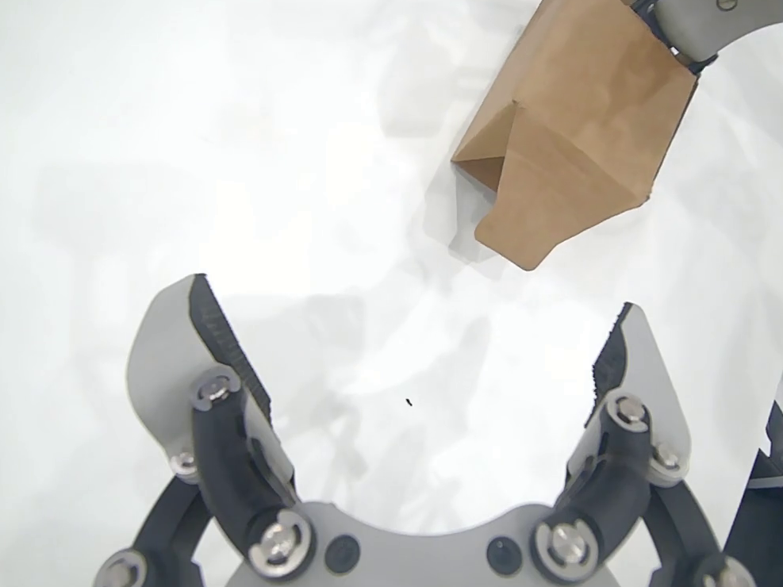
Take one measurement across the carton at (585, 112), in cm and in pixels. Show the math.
Real span ≈ 12.9 cm
Opposite edges: (503, 256), (640, 18)
Span in pixels = √((640 - 503)² + (256 - 18)²) = 275 px
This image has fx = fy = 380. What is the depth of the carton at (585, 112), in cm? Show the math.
Distance from the camera = focal length · real span / span in pixels = 380 · 12.9 / 275 = 17.8 cm
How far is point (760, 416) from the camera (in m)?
0.32
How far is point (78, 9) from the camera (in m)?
0.17
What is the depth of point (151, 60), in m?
0.18
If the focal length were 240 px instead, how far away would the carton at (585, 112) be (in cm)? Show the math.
Distance from the camera = focal length · real span / span in pixels = 240 · 12.9 / 275 = 11.3 cm
